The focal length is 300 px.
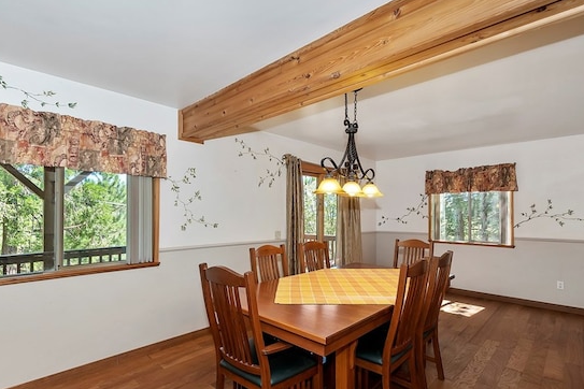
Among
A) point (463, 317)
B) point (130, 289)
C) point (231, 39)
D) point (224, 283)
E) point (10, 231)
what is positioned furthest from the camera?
point (463, 317)

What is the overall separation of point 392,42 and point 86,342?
3126mm

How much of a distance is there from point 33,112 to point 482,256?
5630 millimetres

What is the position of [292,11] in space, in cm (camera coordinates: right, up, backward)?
(0, 94, -159)

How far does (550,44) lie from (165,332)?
3.84 m

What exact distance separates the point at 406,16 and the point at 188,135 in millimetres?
2295

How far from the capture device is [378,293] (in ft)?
6.86

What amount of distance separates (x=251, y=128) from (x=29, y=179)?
2.18m

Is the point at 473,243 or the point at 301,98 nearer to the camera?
the point at 301,98

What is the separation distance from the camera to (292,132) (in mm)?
4000

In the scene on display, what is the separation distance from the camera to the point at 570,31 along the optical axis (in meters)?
1.78

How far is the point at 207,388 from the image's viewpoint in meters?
2.22

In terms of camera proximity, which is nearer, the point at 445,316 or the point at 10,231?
the point at 10,231

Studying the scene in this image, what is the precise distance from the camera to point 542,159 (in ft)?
13.6

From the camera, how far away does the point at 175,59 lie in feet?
6.95

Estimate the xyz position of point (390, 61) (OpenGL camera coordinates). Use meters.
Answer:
(0.51, 0.69, -1.58)

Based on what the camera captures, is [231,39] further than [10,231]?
No

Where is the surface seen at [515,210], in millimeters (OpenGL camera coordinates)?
(3281, -236, -4344)

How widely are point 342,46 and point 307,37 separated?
0.77 feet

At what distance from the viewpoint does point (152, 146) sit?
2.89 m

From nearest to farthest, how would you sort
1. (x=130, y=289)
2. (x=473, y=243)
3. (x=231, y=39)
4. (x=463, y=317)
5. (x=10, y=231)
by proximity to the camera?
(x=231, y=39) < (x=10, y=231) < (x=130, y=289) < (x=463, y=317) < (x=473, y=243)

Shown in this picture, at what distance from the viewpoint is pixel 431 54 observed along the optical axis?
1.52 metres

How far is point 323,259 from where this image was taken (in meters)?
3.18
